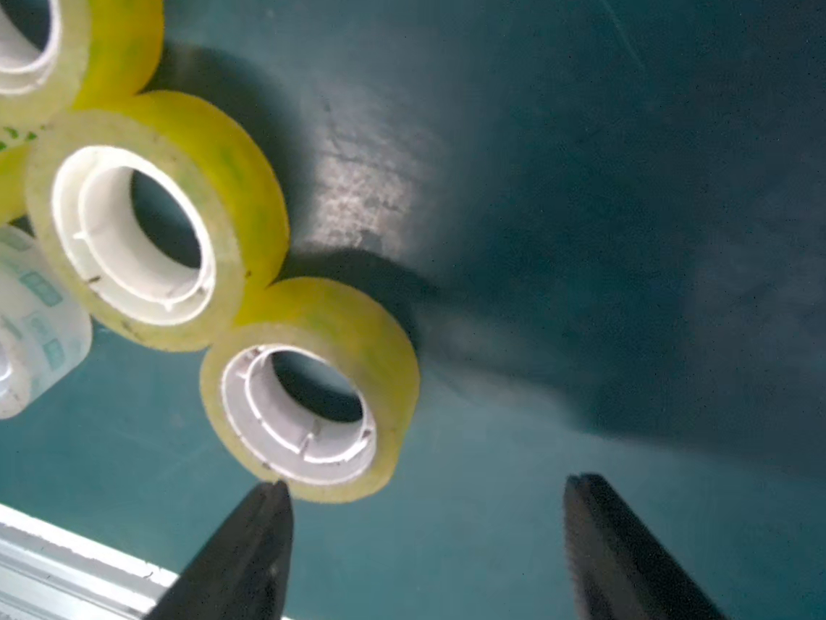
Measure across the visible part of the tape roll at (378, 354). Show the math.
Real size ≈ 4.3 cm
Opposite edges: (219, 338), (405, 433)
Size in pixels = sqrt((405 - 219)^2 + (433 - 338)^2) = 209 px
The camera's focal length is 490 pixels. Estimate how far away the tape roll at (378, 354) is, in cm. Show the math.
Distance = focal length * real size / size in pixels = 490 * 4.3 / 209 = 10.1 cm
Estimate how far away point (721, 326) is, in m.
0.093
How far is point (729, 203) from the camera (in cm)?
8.5
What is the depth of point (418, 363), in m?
0.113
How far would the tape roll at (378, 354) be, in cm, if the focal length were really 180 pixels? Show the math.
Distance = focal length * real size / size in pixels = 180 * 4.3 / 209 = 3.7 cm
